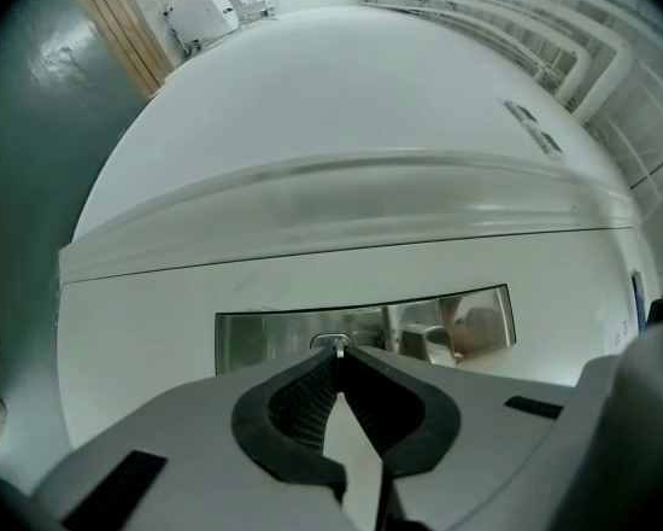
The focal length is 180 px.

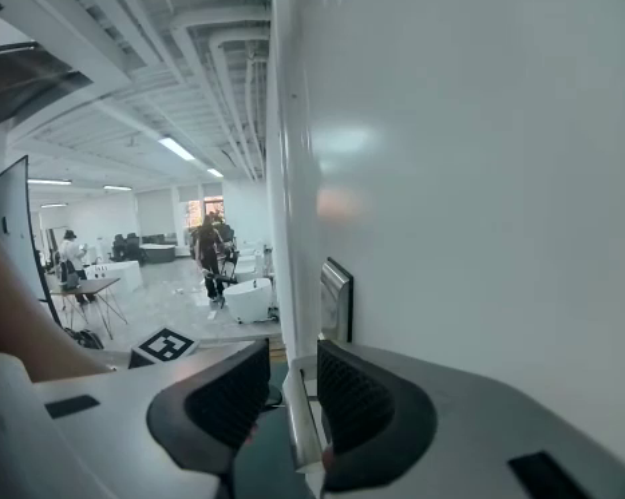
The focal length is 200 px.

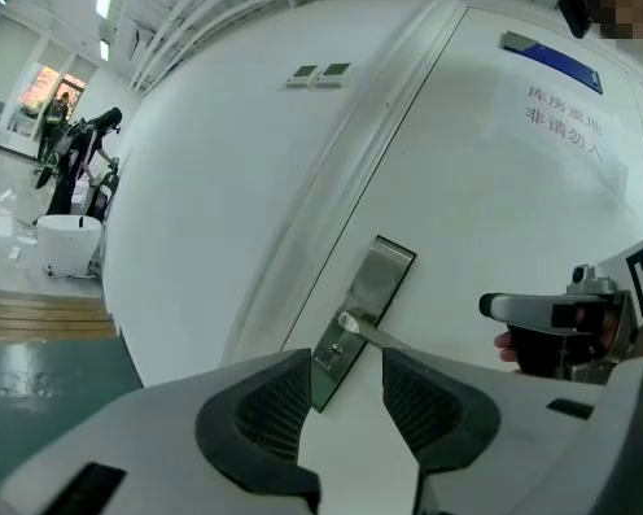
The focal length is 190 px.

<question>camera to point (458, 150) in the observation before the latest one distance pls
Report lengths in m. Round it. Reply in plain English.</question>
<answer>Looks like 0.07m.</answer>
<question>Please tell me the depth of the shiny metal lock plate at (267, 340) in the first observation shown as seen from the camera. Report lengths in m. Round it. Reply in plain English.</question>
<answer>Looks like 0.16m.</answer>
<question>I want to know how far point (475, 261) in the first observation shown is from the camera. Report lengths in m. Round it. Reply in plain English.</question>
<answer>0.17m.</answer>
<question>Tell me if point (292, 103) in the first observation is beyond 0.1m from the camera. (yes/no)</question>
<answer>yes</answer>
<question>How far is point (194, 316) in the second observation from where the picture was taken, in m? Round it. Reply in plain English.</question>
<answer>Looks like 2.64m.</answer>
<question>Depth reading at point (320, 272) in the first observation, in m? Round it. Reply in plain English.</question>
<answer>It's 0.18m away.</answer>
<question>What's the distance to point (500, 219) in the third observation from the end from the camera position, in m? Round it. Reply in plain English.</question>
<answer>That's 0.17m.</answer>
